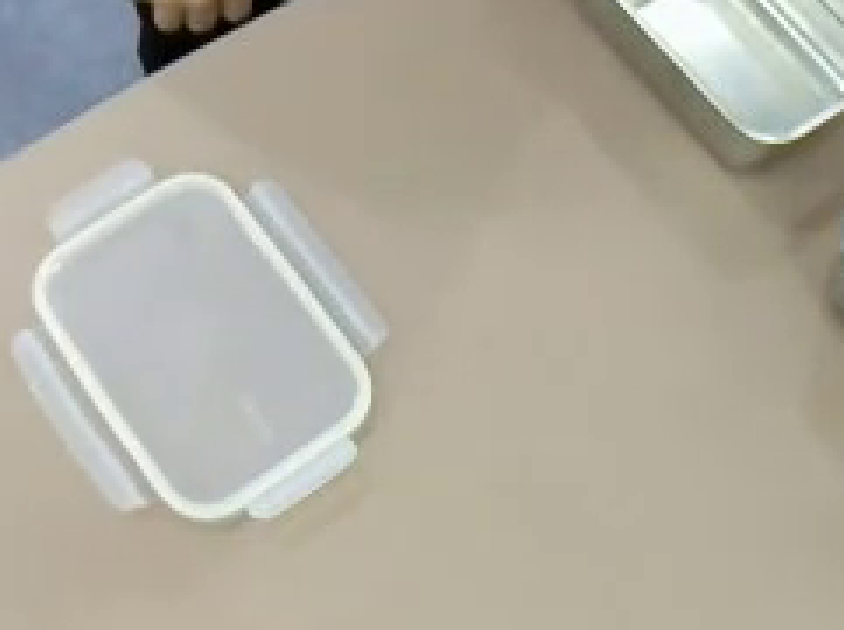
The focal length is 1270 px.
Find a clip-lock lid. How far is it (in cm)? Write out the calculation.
Pixel: (180, 316)
Edge pixels: (102, 419), (299, 279)
Apparent span = √((299 − 102)² + (419 − 279)²) = 242 px
Physical span ≈ 13.2 cm
Distance from the camera = focal length × physical span ÷ apparent span = 1270 × 13.2 ÷ 242 = 69.3 cm
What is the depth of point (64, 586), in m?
0.621
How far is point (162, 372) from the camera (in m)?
0.658
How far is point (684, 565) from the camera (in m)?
0.679
